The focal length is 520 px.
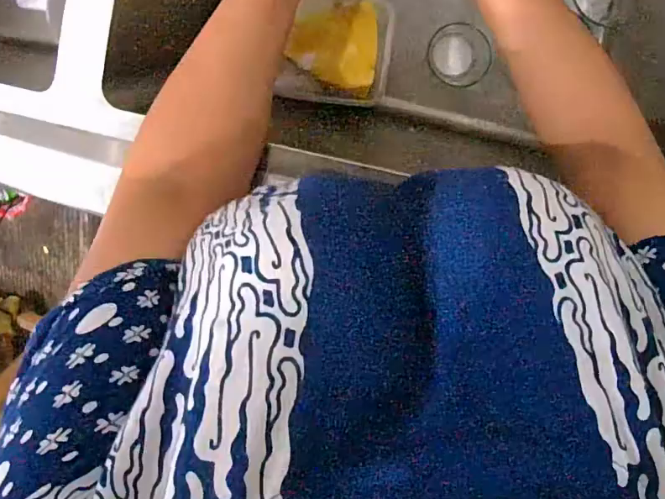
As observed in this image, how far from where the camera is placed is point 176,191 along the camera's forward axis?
306 millimetres

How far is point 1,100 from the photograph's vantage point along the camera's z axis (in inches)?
14.74

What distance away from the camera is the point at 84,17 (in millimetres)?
347

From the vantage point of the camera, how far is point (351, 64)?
1.751ft
